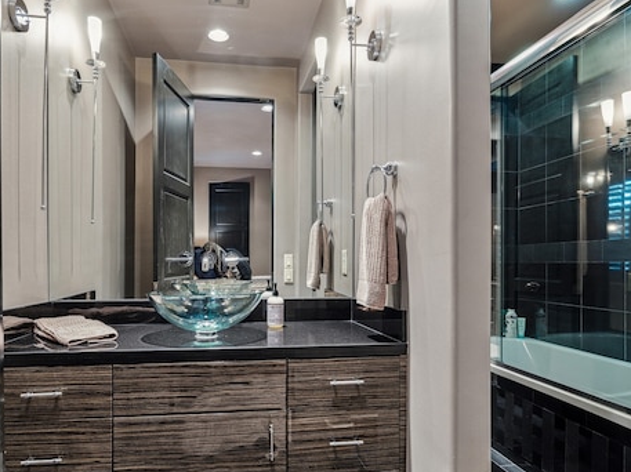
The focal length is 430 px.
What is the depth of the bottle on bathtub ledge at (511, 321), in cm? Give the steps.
Endpoints: (511, 308), (510, 337)
True size ≈ 20.9 cm
Apparent size = sqrt((511 - 510)^2 + (337 - 308)^2) = 29 px
Depth = focal length * true size / apparent size = 430 * 20.9 / 29 = 309.9 cm
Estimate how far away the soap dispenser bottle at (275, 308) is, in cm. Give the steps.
Endpoints: (275, 286), (274, 330)
True size ≈ 18.3 cm
Apparent size = sqrt((275 - 274)^2 + (330 - 286)^2) = 44 px
Depth = focal length * true size / apparent size = 430 * 18.3 / 44 = 178.8 cm
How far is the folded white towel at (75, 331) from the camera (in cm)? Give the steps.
Endpoints: (33, 331), (117, 331)
True size ≈ 29.4 cm
Apparent size = 117 - 33 = 84 px
Depth = focal length * true size / apparent size = 430 * 29.4 / 84 = 150.5 cm
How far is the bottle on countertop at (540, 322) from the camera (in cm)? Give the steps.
Endpoints: (541, 307), (541, 339)
True size ≈ 22.3 cm
Apparent size = 339 - 307 = 32 px
Depth = focal length * true size / apparent size = 430 * 22.3 / 32 = 299.7 cm
